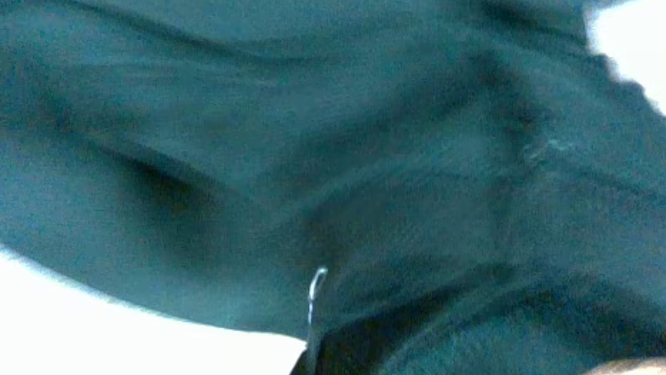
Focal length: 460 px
Q: How much distance separates the camera from the spot at x=170, y=271? I need it in centimeters.
A: 13 cm
Q: the spot at x=314, y=370 further from lens than the spot at x=2, y=285
(yes/no)
A: no
Q: Find the depth of the spot at x=49, y=317. I need it in centimeters.
A: 13 cm
